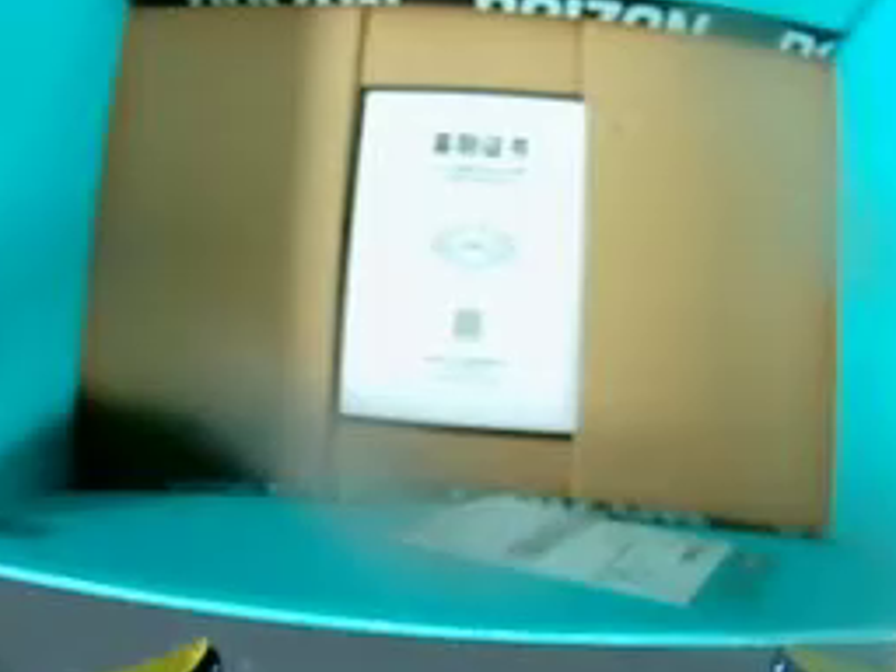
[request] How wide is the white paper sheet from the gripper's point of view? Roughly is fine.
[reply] About 4 inches.
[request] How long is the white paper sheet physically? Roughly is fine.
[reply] Roughly 6 inches at its longest.
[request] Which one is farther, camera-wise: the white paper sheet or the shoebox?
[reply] I think the white paper sheet.
